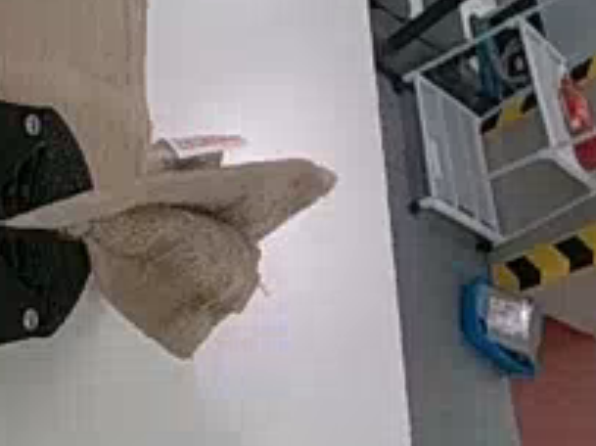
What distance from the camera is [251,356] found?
0.342 meters

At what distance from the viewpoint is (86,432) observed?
10.57 inches

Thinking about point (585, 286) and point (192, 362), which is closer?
point (192, 362)

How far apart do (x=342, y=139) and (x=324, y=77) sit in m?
0.053

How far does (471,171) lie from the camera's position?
2271 millimetres

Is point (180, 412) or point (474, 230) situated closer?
point (180, 412)

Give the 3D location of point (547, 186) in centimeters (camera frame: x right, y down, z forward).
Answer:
(84.5, -12.5, 213.7)

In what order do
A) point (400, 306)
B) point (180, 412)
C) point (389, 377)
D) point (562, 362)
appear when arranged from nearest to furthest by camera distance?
point (180, 412), point (389, 377), point (400, 306), point (562, 362)

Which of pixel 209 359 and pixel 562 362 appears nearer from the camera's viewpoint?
pixel 209 359

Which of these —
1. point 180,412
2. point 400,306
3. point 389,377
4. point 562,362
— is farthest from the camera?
point 562,362

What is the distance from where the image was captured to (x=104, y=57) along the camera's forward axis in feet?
1.104

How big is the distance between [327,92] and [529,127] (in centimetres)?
201.3

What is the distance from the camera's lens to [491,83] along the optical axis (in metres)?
2.530

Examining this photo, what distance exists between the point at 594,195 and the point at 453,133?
20.89 inches

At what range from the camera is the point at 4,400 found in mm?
251

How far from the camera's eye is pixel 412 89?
2.317 metres

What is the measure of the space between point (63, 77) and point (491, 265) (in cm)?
211.6

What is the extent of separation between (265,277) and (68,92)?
0.476 ft

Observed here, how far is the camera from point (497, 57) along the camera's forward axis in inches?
100.88

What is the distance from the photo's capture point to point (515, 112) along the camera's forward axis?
2378 mm

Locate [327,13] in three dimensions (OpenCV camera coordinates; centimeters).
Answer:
(2.5, -17.6, 53.0)

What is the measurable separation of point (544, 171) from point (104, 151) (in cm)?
207.4

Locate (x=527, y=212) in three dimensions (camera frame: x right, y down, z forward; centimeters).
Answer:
(78.7, -3.6, 217.2)
